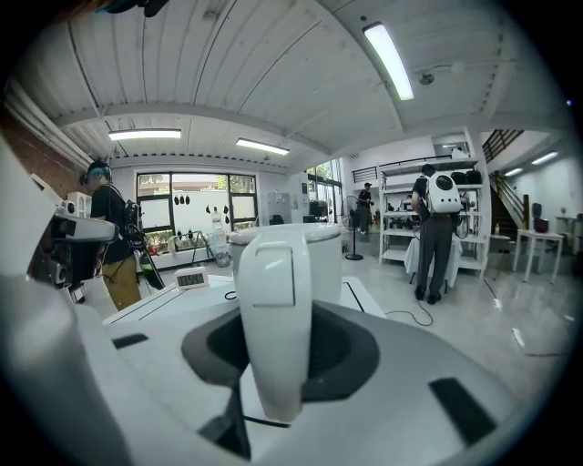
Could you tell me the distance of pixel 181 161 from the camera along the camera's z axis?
9.113 feet

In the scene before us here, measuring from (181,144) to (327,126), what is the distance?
3.107 meters

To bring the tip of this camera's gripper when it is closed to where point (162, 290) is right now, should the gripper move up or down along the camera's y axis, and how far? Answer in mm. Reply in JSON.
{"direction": "down", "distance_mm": 190}

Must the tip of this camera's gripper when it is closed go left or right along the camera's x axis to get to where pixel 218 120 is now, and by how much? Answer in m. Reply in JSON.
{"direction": "left", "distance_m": 1.026}

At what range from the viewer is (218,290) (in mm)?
470

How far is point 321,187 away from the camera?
18.767ft

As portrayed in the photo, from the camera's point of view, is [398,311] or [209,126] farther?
[209,126]

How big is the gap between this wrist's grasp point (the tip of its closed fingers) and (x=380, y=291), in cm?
205.3

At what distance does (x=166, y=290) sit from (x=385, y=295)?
6.905ft

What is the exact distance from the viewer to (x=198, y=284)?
484 mm

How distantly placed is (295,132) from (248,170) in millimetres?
2132

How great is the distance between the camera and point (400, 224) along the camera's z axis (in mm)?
3213

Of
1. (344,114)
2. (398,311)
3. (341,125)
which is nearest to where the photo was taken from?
(398,311)

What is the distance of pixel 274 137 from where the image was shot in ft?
8.943

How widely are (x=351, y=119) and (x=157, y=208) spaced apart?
489.9 cm

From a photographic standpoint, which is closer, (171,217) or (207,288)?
(207,288)

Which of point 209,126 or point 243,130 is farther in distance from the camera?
point 243,130

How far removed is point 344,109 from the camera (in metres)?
1.771

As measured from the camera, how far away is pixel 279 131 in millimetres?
2335

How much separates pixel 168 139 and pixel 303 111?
8.801 ft

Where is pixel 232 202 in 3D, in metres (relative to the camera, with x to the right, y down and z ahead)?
(-1.588, -0.933, 4.022)

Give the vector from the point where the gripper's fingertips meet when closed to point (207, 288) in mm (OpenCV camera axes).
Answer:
(-298, 169, 374)

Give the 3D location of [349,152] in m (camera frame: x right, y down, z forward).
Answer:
(1.641, -2.046, 3.016)

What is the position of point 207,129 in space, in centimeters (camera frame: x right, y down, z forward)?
(-147.0, -196.8, 205.1)

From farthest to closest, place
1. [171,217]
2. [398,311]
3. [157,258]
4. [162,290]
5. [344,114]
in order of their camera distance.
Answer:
[171,217] → [157,258] → [344,114] → [398,311] → [162,290]

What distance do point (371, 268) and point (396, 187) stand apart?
18.410 feet

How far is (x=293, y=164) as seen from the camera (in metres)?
4.333
